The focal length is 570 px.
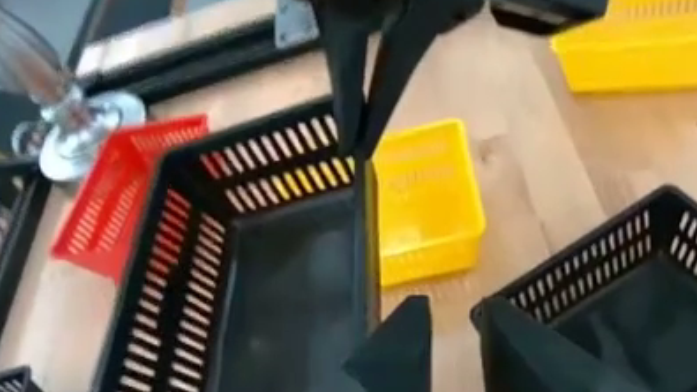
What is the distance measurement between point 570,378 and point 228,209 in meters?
0.260

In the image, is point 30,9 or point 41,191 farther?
point 30,9

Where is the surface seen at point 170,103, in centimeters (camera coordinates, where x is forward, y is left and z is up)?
(69.1, 20.4, 10.6)

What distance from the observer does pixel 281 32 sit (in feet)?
2.191

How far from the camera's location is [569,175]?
440 mm

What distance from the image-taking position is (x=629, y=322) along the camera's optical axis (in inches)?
13.75

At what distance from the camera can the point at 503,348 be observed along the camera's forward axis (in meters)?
0.083

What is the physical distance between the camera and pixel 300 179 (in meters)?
0.300

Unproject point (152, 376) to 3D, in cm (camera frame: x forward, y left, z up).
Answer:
(24.2, 8.1, -7.6)

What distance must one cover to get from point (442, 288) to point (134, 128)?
34.7 cm

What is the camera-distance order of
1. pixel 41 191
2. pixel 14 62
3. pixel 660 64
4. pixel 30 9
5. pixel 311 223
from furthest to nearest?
pixel 30 9 > pixel 41 191 > pixel 14 62 > pixel 660 64 > pixel 311 223

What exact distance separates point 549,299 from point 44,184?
55.3 cm

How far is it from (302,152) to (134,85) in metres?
0.500

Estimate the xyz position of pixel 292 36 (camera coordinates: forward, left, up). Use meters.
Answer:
(0.657, 0.061, 0.177)

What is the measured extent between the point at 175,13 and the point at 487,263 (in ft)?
8.781

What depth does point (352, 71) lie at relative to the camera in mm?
236

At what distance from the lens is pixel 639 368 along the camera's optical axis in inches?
12.99

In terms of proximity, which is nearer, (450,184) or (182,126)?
(450,184)

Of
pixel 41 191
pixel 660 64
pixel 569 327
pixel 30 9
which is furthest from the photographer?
pixel 30 9

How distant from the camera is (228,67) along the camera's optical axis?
675 millimetres

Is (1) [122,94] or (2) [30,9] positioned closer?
(1) [122,94]

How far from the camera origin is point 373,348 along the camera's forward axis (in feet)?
0.265

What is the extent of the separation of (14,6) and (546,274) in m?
3.886
